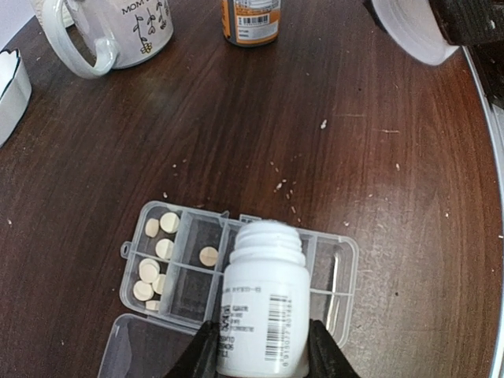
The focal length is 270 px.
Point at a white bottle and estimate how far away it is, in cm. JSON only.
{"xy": [264, 309], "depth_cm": 7.7}
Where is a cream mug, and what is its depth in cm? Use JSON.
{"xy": [124, 31], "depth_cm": 17.0}
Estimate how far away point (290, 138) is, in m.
0.185
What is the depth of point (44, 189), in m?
0.167
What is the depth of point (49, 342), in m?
0.127
